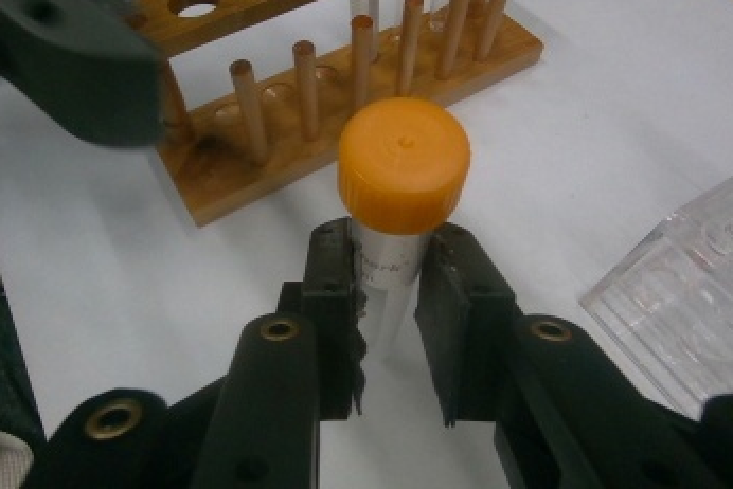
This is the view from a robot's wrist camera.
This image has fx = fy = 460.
will need to grip the orange cap at (403,138), how wide is it
approx. 1.6 centimeters
At what distance from the camera does the orange cap at (403,138) appear?
approx. 5.7 centimeters
